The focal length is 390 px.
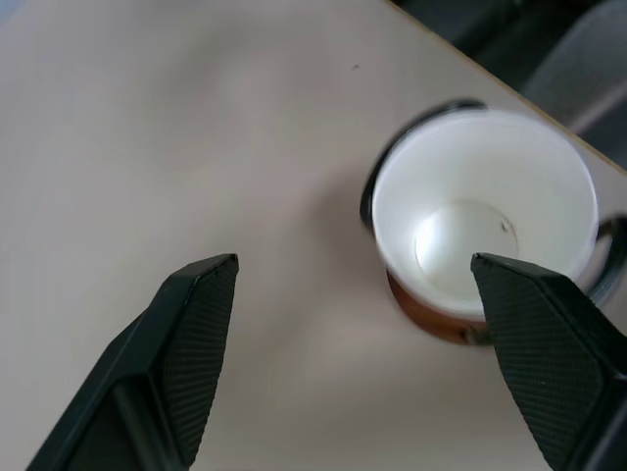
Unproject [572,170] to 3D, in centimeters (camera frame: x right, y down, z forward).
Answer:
(10.6, -2.8, 15.6)

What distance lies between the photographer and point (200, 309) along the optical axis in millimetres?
74

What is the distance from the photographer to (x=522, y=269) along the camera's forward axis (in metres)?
0.08

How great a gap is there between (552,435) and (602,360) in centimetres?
2.0

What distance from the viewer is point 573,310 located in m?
0.07

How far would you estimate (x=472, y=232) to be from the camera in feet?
0.76

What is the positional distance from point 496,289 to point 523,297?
0.043 ft

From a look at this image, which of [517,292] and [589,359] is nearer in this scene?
[589,359]

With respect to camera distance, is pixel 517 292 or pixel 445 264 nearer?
pixel 517 292

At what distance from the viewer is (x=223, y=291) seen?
0.295 feet

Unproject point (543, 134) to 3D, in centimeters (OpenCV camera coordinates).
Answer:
(9.4, -4.2, 15.7)

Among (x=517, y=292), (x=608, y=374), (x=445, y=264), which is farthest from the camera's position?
(x=445, y=264)

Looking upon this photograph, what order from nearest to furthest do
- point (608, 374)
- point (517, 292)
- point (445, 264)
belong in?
1. point (608, 374)
2. point (517, 292)
3. point (445, 264)

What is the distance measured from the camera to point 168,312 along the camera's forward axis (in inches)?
2.65

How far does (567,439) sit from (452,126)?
0.13 meters

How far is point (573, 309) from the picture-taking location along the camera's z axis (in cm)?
6.8

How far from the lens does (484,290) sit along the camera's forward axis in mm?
99

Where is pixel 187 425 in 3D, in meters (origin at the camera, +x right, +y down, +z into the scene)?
(-0.023, 0.034, 0.069)

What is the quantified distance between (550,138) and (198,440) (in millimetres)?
165

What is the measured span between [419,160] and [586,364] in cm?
13.3

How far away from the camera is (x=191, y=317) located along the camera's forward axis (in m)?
0.07

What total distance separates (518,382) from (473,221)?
0.17 m

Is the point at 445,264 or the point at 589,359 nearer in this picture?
the point at 589,359
